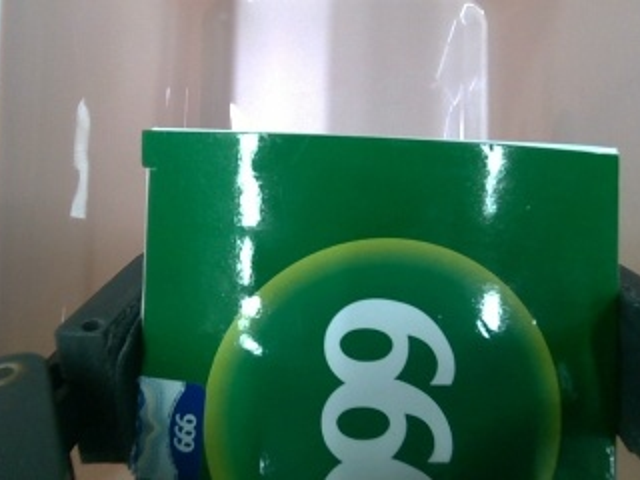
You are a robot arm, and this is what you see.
Where along the depth axis is the point at x=465, y=131, counting from the camera? Measure in meters. Answer in JSON.
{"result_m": 0.220}

Judging by depth only, is the point at x=225, y=61 nearer to the viewer than the point at x=17, y=405? Answer in JSON.
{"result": false}

Which is the more faraway one, the point at x=461, y=125 or the green box near x=379, y=309? Answer in JSON.
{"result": "point at x=461, y=125"}

Work out how far the point at x=201, y=317 is from the camera's viewpoint. Measure in meters. Answer in JSON.
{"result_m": 0.071}

From where this photo was taken, how far away is the point at x=273, y=261? Measure in meters. Answer in JSON.
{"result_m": 0.070}

